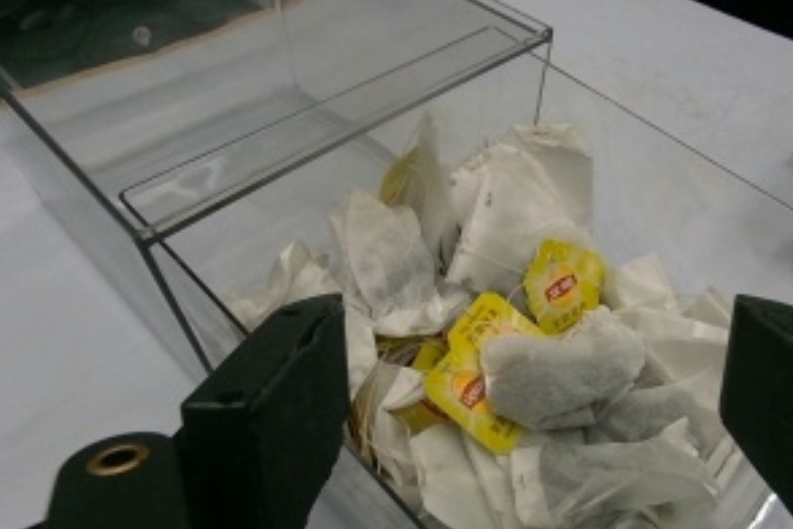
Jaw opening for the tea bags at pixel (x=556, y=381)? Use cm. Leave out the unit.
2.8
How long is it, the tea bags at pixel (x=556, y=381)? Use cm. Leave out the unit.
4.9
